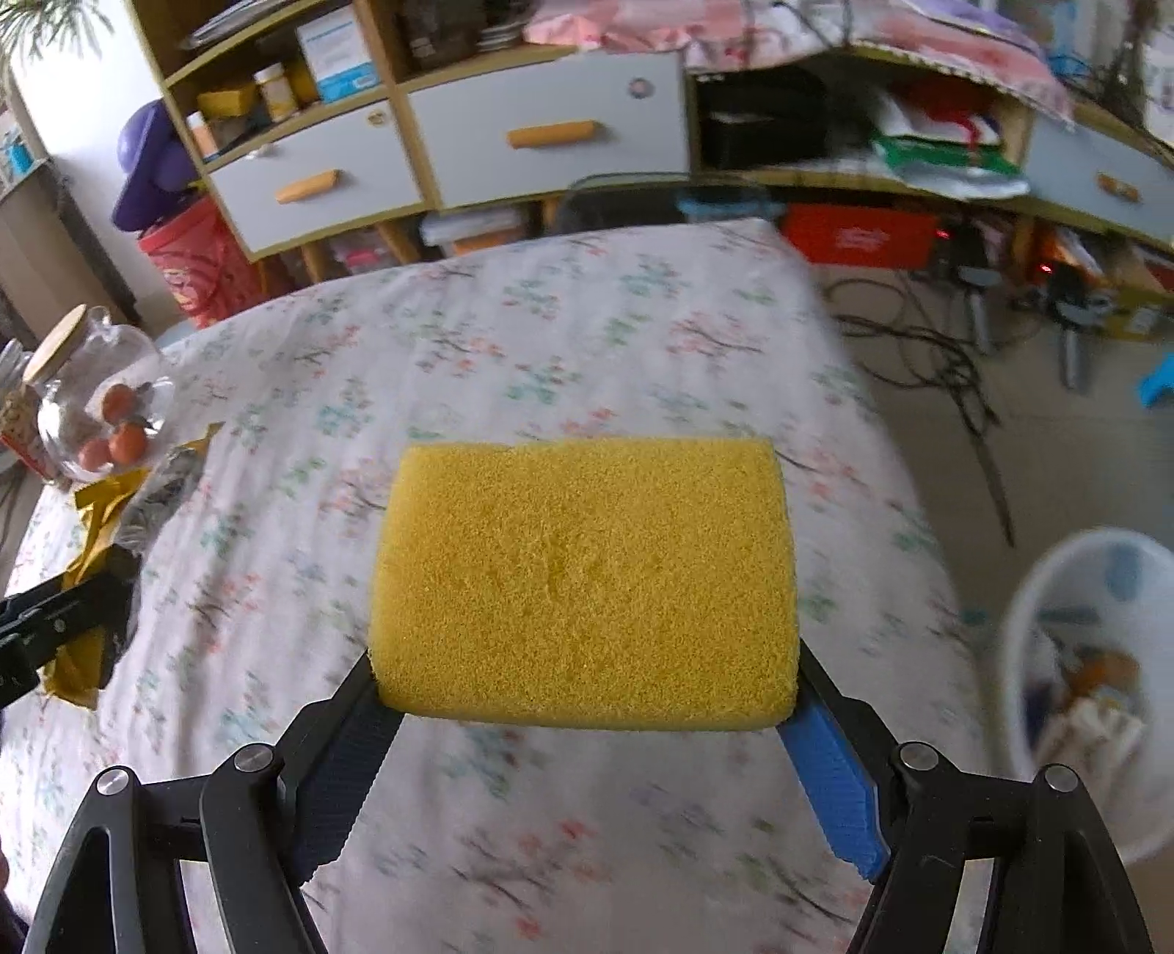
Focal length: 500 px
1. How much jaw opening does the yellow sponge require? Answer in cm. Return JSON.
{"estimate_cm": 5.5}
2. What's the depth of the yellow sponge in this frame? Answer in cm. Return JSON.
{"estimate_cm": 8.9}
